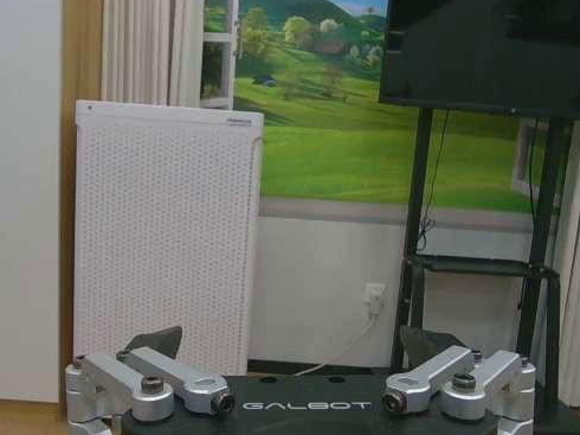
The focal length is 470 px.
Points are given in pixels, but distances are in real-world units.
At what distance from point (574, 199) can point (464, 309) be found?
1.998 ft

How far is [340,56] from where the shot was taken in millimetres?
1871

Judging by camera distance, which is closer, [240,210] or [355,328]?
[240,210]

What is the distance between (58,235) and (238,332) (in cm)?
64.1

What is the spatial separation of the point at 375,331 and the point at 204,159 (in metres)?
1.111

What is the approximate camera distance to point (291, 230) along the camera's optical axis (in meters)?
1.952

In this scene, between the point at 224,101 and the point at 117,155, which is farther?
the point at 224,101

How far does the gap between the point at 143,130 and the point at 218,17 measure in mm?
726

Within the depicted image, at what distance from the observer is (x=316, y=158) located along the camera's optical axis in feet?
6.291

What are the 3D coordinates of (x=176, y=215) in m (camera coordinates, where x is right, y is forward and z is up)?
(-0.345, 1.400, 0.007)

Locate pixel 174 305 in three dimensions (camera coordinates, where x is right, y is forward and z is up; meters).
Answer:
(-0.362, 1.432, -0.274)

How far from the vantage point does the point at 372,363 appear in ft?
6.679

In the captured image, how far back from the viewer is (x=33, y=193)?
55.11 inches

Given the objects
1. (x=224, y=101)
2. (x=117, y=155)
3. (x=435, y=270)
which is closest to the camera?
(x=117, y=155)

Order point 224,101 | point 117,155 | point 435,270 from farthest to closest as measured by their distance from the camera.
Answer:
point 224,101
point 435,270
point 117,155

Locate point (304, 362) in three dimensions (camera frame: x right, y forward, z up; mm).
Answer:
(62, 2027, -632)

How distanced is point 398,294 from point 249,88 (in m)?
1.021

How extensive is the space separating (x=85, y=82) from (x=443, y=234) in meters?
1.495

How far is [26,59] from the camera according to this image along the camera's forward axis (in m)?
1.353

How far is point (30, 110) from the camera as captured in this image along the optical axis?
1.371m

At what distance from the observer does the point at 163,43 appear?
1.695 m

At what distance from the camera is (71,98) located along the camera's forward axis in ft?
4.774

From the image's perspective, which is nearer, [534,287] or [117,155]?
[117,155]
